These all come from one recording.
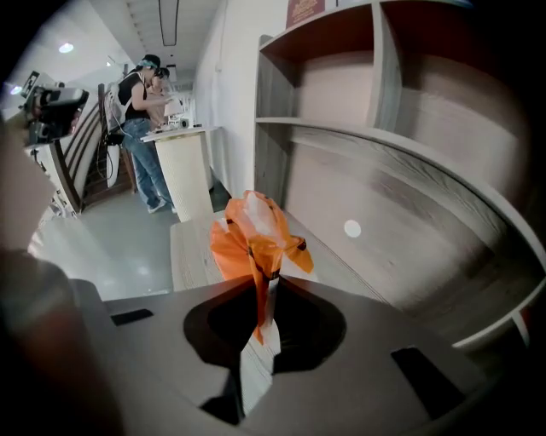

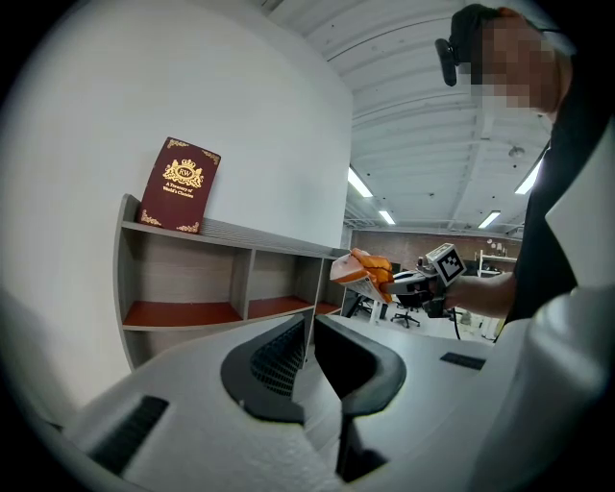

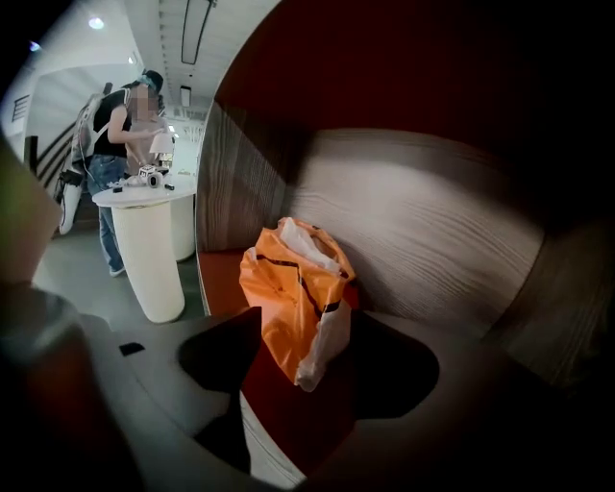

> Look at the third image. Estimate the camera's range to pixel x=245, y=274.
Close to 0.122 m.
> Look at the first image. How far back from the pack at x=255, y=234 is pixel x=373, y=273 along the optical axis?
My estimate is 0.180 m.
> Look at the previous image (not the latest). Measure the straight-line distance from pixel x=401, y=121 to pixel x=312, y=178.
Roughly 1.594 m in a straight line.
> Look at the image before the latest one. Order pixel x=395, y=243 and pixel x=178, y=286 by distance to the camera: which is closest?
Going with pixel x=178, y=286.
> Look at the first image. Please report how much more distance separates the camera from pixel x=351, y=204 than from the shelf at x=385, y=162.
Pixel x=351, y=204 is 0.100 m farther back.
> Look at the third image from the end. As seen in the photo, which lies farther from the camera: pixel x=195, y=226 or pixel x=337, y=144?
Pixel x=195, y=226 is further.
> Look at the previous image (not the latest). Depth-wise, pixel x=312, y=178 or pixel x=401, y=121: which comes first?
It's pixel x=312, y=178.
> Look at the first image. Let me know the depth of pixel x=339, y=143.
Pixel x=339, y=143 sits about 0.269 m away.
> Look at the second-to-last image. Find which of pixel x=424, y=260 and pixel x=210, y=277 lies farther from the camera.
Pixel x=210, y=277 lies farther out.
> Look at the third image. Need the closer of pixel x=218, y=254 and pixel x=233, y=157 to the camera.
Pretty sure it's pixel x=233, y=157.
